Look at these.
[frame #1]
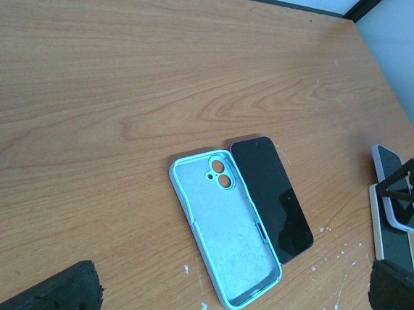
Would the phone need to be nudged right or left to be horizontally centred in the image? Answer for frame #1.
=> left
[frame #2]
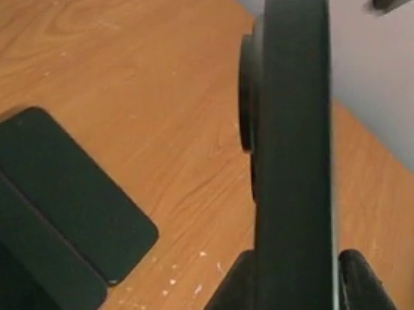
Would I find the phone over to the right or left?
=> left
